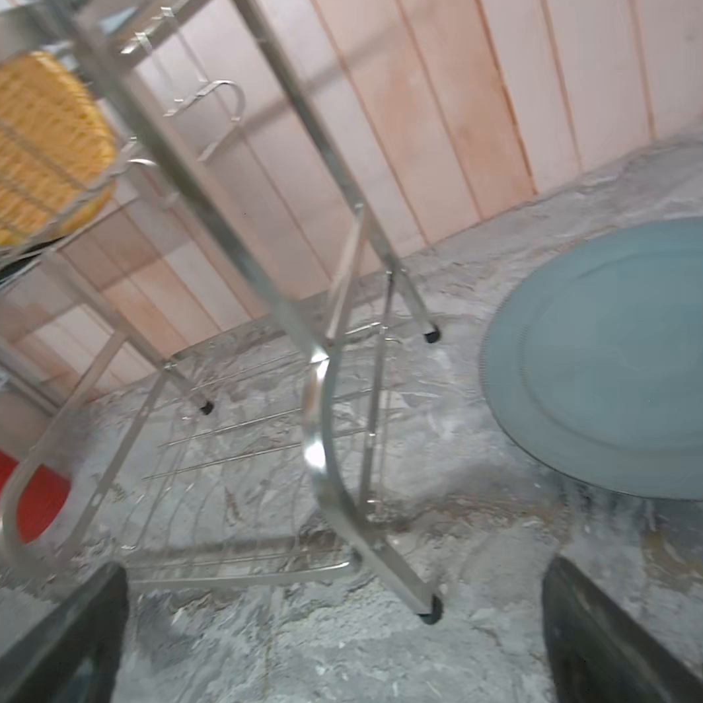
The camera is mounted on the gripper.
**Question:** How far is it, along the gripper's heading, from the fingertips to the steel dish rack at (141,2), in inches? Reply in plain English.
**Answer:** The approach-axis offset between the TCP and the steel dish rack at (141,2) is 7.0 in.

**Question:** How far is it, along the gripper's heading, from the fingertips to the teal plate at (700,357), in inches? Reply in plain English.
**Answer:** The approach-axis offset between the TCP and the teal plate at (700,357) is 7.4 in.

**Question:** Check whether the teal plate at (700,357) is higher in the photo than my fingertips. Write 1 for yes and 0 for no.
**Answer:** 1.

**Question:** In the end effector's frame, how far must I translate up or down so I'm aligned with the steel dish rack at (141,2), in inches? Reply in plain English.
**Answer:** The TCP, moving up or down in the gripper's own frame to center on the steel dish rack at (141,2), needs to go 4.8 in up.

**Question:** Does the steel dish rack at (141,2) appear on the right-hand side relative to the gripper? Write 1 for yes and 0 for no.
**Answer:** 0

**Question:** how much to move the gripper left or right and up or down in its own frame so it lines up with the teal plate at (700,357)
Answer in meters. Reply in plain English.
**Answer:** The alignment correction needed for the teal plate at (700,357) in the tool frame is 0.244 m right and 0.057 m down.

